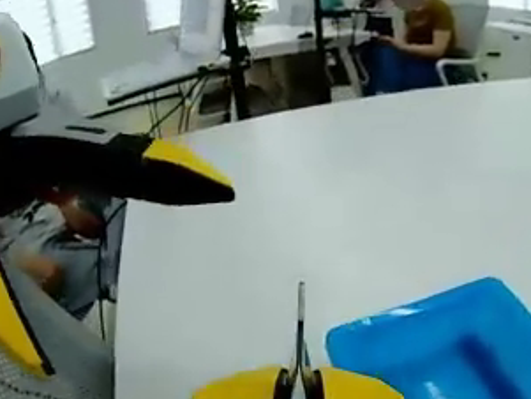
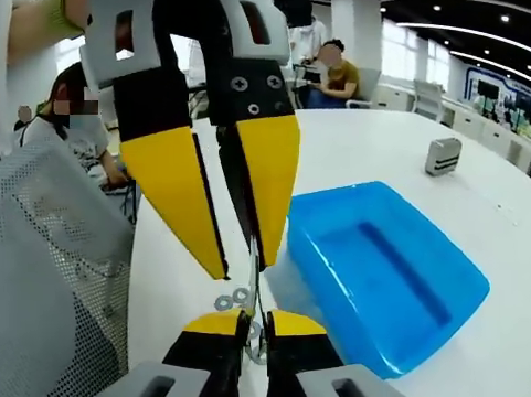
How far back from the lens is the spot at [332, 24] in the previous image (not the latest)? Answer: 7 feet
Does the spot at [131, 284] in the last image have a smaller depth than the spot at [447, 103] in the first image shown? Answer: yes
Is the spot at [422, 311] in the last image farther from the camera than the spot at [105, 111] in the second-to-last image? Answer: no
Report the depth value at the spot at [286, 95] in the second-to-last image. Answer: 9 feet
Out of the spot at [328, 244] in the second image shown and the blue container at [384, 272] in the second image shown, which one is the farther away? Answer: the spot at [328, 244] in the second image shown
